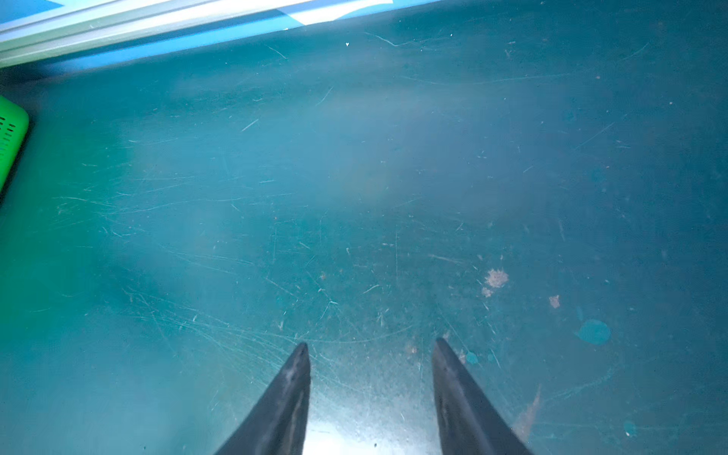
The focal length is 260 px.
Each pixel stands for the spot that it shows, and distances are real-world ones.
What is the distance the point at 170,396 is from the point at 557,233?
0.373 meters

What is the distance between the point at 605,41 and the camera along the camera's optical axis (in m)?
0.230

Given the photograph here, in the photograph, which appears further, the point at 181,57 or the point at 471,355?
the point at 181,57

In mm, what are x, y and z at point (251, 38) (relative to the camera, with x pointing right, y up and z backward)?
(-154, 218, -342)

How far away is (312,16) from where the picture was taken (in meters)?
0.319

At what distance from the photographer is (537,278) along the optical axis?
19.7 cm

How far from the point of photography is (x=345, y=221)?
0.245 metres

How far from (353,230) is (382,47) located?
0.197 m

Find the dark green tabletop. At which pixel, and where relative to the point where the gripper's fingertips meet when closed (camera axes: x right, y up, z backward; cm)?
(354, 176), offset (-1.0, 8.3, -16.0)

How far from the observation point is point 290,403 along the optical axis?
7.2cm

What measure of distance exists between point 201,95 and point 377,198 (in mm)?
280

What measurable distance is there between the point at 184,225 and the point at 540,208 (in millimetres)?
360

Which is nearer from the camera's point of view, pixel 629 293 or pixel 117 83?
pixel 629 293

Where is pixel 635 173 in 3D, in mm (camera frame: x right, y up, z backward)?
(212, 27, -199)

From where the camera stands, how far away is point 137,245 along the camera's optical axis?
0.979 ft

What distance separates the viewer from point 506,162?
0.224 meters

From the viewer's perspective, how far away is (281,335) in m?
0.232

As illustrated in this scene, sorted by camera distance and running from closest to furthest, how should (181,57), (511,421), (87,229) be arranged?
(511,421) → (87,229) → (181,57)
